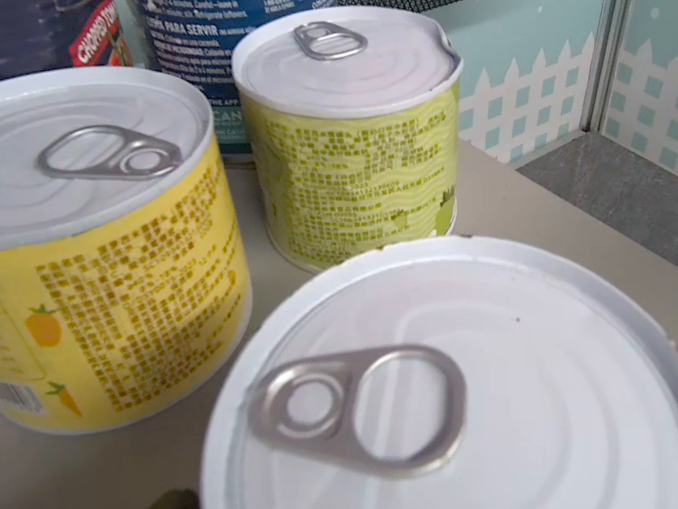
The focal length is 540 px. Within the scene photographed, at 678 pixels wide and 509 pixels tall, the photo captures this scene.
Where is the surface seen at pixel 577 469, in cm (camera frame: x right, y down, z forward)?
(3.3, 2.7, 7.1)

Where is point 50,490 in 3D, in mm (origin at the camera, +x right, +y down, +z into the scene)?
(-67, 53, 152)

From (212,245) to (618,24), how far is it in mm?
885

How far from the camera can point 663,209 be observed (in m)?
0.73

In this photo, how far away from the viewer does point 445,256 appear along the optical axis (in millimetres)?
101

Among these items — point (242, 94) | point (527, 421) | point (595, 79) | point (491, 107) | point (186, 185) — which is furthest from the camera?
point (595, 79)

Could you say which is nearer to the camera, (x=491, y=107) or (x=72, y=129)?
(x=72, y=129)

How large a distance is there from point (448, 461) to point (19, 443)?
0.428 ft

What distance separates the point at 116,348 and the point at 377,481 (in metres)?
0.09

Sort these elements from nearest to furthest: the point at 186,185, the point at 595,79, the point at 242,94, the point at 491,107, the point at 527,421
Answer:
1. the point at 527,421
2. the point at 186,185
3. the point at 242,94
4. the point at 491,107
5. the point at 595,79

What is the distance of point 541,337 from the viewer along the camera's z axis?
86mm

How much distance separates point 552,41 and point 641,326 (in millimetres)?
823

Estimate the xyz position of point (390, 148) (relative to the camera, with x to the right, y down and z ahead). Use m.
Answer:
(0.017, -0.030, 0.160)

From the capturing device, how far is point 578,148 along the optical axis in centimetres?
86.0

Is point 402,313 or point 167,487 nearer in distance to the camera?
point 402,313

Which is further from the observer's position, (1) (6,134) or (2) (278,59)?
(2) (278,59)

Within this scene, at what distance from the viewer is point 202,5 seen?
198 millimetres

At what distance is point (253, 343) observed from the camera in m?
0.10

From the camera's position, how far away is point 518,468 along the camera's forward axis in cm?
7.3

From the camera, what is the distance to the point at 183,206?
138 millimetres

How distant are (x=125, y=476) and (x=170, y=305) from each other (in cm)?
4.1

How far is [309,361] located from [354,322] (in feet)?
0.03

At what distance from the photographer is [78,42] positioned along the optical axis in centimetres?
18.0
